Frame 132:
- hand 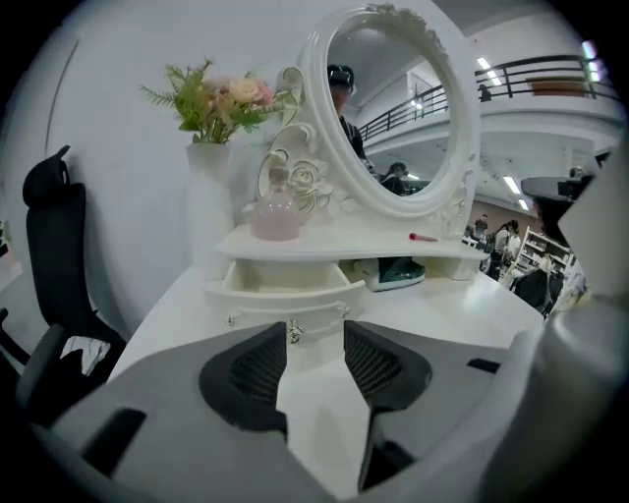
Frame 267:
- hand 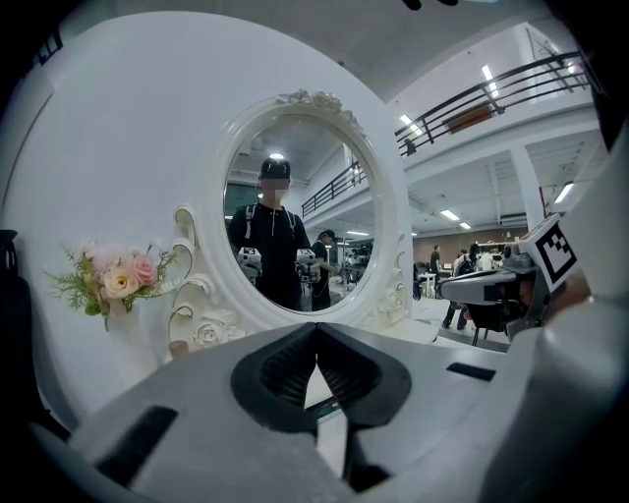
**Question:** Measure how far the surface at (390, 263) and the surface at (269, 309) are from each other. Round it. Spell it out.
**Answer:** Thirty-eight centimetres.

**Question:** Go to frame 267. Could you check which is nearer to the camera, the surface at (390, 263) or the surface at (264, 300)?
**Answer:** The surface at (264, 300).

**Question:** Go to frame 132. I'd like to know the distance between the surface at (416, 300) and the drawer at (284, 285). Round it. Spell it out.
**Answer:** Twenty-six centimetres.

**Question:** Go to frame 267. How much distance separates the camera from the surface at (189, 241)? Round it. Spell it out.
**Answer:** Twenty-two centimetres.

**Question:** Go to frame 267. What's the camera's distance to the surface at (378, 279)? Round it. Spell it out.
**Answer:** Forty-two centimetres.

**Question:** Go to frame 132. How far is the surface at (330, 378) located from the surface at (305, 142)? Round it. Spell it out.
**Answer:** Thirty-seven centimetres.

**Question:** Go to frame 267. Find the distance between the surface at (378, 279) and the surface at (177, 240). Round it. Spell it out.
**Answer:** Fifty centimetres.

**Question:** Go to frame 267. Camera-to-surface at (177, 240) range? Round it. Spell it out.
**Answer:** Twenty-one centimetres.

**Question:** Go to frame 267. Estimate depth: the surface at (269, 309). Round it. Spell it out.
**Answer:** Twenty-seven centimetres.

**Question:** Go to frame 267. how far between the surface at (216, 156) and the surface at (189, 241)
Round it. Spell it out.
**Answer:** Eighteen centimetres.

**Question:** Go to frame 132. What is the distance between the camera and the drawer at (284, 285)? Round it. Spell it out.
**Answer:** Twenty-four centimetres.

